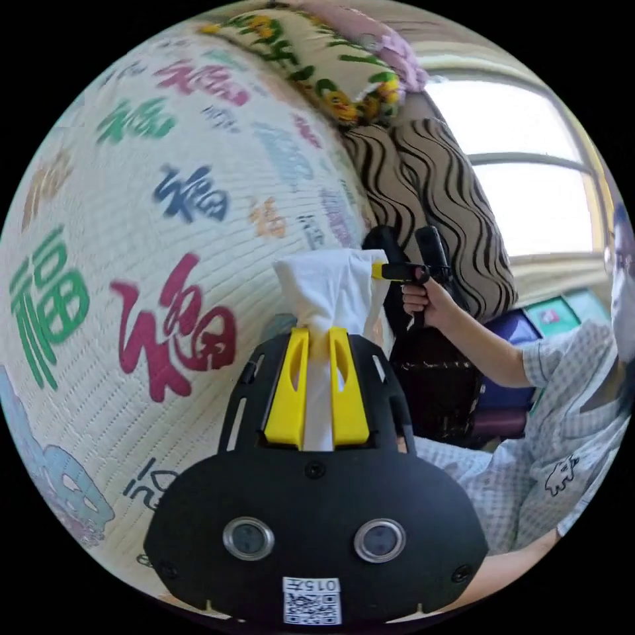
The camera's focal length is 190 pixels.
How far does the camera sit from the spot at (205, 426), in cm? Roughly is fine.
12
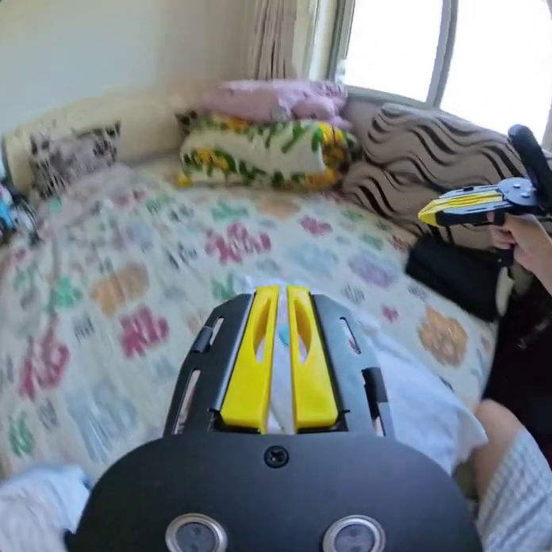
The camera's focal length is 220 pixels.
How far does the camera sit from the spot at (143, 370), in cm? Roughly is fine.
38
